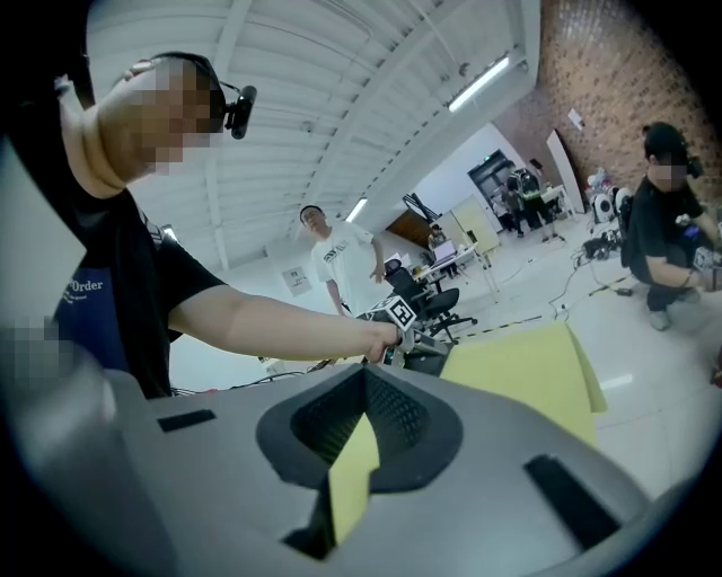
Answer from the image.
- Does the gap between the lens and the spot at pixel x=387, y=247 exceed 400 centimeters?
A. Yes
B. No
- A
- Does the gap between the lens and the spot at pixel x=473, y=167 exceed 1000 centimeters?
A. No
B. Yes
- A
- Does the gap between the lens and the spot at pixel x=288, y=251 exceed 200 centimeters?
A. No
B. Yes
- B
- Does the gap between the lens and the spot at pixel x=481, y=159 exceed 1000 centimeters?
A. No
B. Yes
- A
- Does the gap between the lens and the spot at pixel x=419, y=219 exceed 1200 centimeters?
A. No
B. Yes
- A
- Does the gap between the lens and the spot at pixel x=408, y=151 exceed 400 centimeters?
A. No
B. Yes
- A
